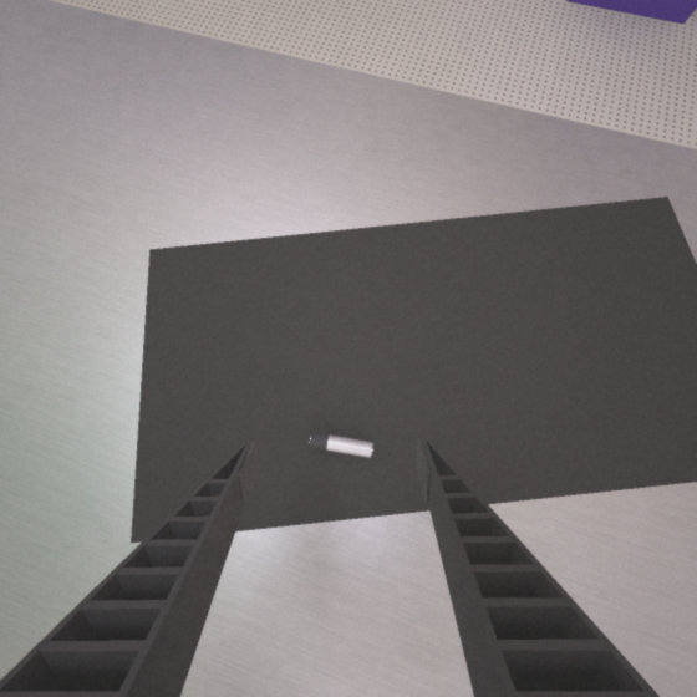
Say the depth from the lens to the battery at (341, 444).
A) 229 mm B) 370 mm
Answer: A)
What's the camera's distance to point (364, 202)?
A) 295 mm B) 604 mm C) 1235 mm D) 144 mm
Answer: A)
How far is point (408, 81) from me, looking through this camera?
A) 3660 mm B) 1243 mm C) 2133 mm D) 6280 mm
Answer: B)
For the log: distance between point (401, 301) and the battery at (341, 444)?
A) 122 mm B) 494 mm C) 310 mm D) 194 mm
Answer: A)
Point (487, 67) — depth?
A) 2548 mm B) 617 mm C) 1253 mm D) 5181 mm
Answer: C)
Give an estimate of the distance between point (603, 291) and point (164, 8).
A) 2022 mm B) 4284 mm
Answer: A)
